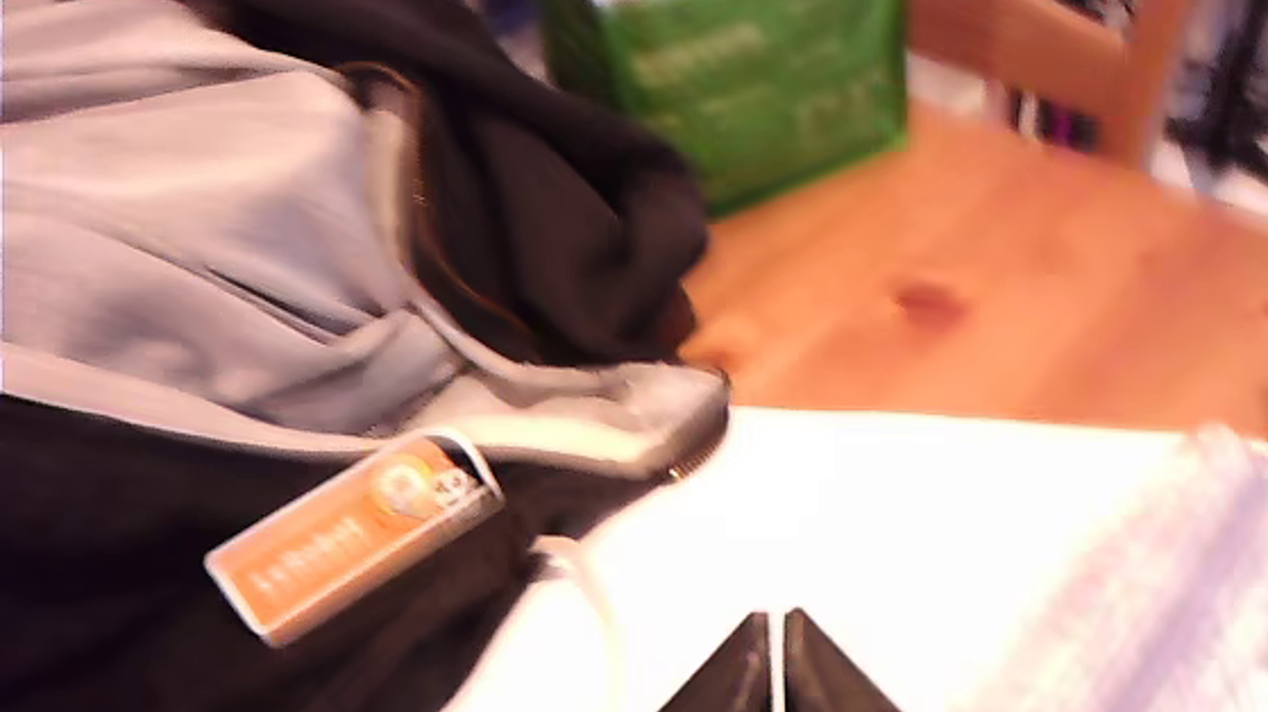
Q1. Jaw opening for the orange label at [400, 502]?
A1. 0.041 metres

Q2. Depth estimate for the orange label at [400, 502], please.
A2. 0.393 metres

